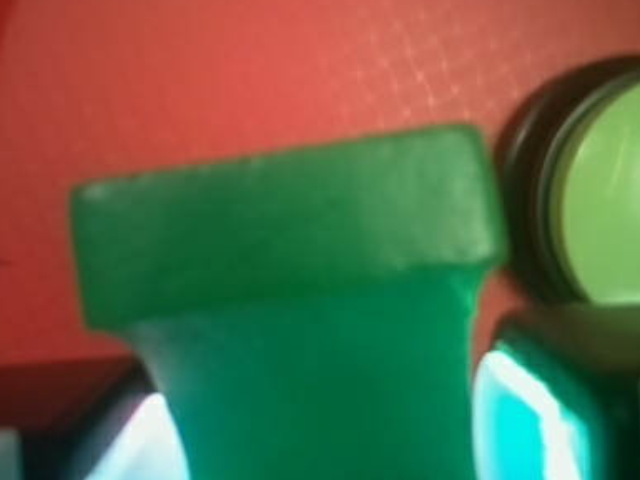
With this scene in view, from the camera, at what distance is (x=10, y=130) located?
0.159 meters

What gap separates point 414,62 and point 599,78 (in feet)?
0.169

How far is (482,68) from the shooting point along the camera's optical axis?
15.8cm

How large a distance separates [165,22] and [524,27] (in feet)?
0.348

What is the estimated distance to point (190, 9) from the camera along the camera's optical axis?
0.508ft

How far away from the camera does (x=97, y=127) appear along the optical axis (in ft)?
0.521

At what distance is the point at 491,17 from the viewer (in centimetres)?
15.6

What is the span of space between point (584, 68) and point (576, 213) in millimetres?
49

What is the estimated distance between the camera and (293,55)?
0.515 ft

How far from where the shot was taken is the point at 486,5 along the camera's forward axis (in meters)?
0.155

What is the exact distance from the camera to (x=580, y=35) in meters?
0.157

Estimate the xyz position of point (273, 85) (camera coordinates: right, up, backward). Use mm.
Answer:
(-14, 45, -158)

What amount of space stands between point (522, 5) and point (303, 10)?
65 millimetres

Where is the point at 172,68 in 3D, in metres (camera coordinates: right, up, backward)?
(-0.043, 0.050, -0.157)

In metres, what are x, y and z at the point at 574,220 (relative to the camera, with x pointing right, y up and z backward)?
(0.065, 0.005, -0.138)

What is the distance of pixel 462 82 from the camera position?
6.23 inches

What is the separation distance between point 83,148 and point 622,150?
0.149m

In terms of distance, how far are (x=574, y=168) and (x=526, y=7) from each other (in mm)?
55
